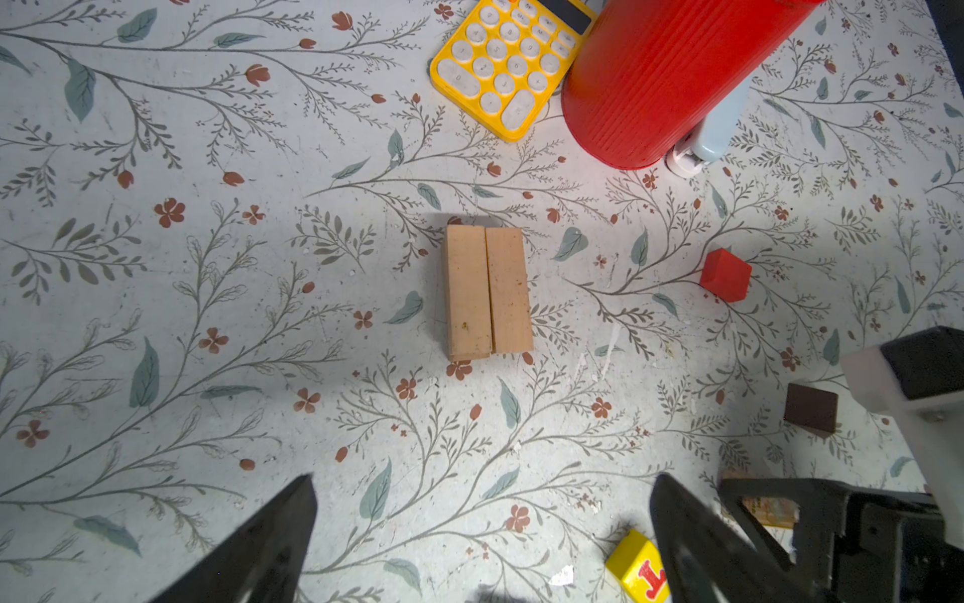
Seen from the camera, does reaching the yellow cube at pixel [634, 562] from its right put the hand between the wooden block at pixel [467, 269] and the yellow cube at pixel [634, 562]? No.
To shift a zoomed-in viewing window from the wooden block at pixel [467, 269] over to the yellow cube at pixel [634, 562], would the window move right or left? Right.
